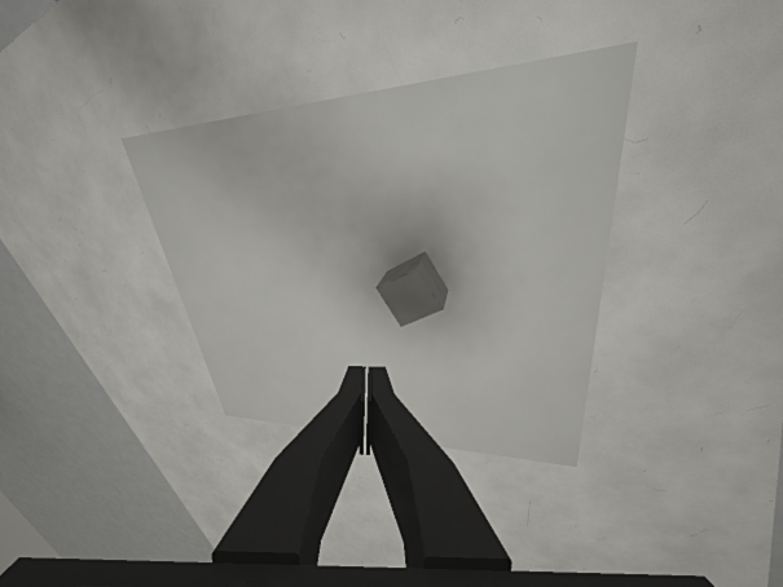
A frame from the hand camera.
TCP-closest the cube or pixel <70, 199>: the cube
TCP-closest pixel <421, 171> or pixel <249, 339>: pixel <421, 171>
